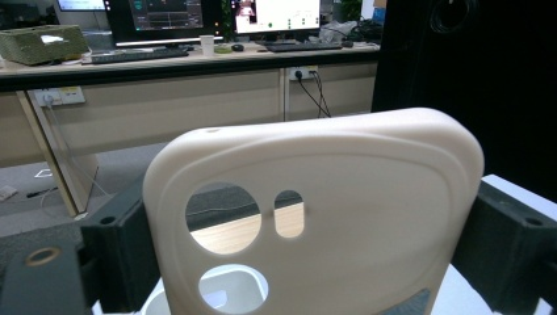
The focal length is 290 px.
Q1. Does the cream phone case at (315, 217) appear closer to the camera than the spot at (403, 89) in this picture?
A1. yes

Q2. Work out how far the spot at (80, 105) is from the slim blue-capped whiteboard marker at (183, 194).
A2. not in this picture

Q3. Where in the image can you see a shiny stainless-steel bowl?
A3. can't see any shiny stainless-steel bowl

